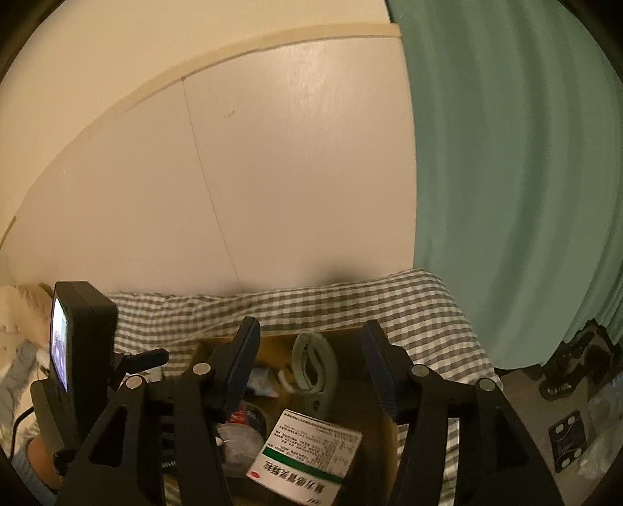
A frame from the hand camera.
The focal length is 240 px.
What's the range from the camera to the white medicine box? 5.7 inches.
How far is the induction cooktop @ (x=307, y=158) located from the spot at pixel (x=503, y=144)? I can't tell, because I don't see any induction cooktop.
